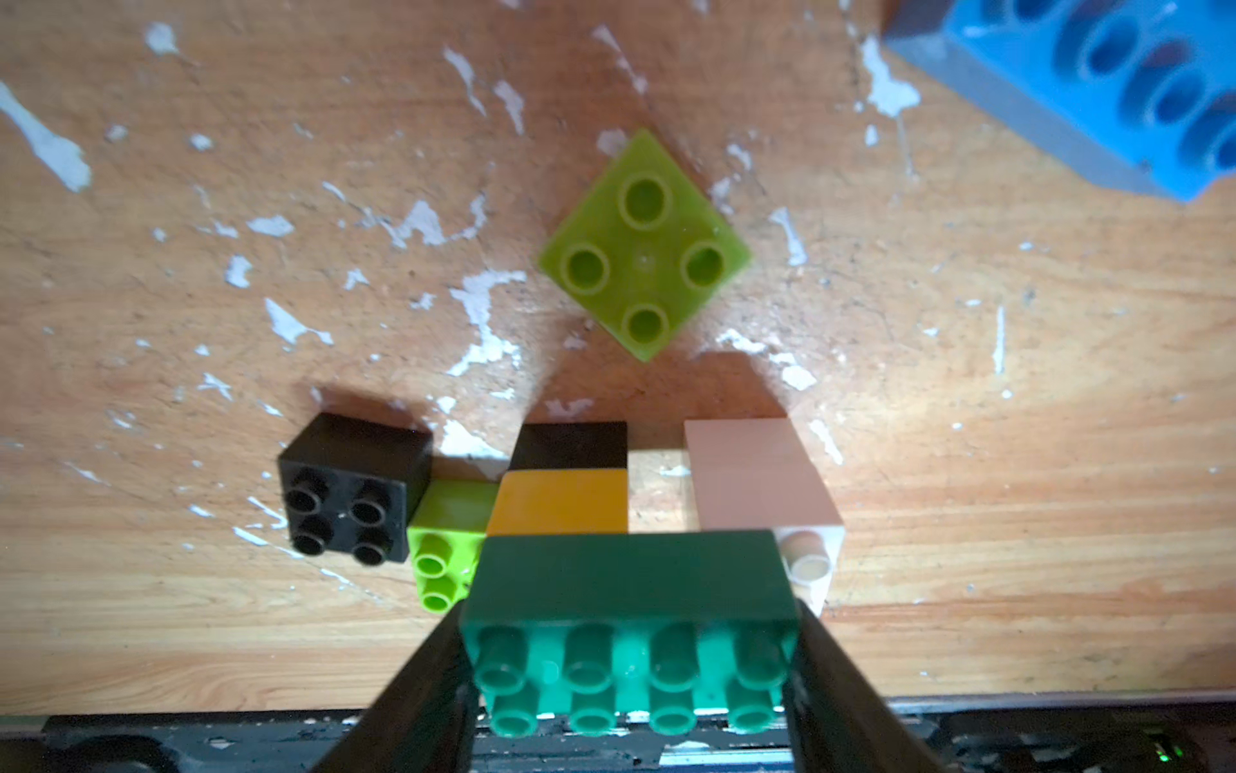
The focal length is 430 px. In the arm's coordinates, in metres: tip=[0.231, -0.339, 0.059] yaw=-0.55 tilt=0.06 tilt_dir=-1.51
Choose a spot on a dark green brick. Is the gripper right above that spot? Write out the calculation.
Dark green brick: pixel (629, 576)
Going straight down, the gripper lands at: (625, 619)
Offset right in the image ≈ 0.001 m
Offset up in the image ≈ 0.018 m
Image right, in the arm's axes = (cos(yaw), sin(yaw)) = (cos(-0.55), sin(-0.55)) = (0.853, -0.523)
Image up, in the arm's axes = (-sin(yaw), cos(yaw)) = (0.523, 0.853)
Move = offset right × image right + offset up × image up = 0.001 × (0.853, -0.523) + 0.018 × (0.523, 0.853) = (0.010, 0.015) m
Goal = tip + move = (0.231, -0.339) + (0.010, 0.015) = (0.241, -0.324) m
Distance to move = √(0.010² + 0.015²) = 0.018 m
Lined up (within 0.02 m)? 0.018 < 0.02, so yes
